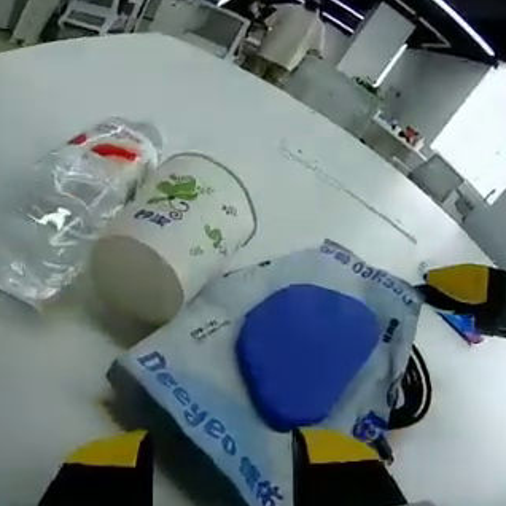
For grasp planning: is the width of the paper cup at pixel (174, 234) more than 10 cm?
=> no
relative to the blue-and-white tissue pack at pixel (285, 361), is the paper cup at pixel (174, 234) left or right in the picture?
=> left
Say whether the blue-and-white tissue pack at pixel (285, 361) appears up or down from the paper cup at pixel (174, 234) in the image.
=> down
